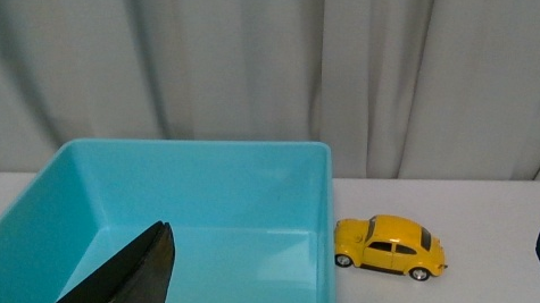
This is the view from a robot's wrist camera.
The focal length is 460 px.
Aligning with the beetle located at (390,245). Lateral correction? Vertical correction? Report lengths in centimetres. Roughly is fine. Answer: right 6 cm; down 22 cm
If the hand keeps moving straight where it points, how far until the fingertips are level with the beetle located at (390,245)? Report lengths in centimetres. Roughly is fine. Answer: 22 cm
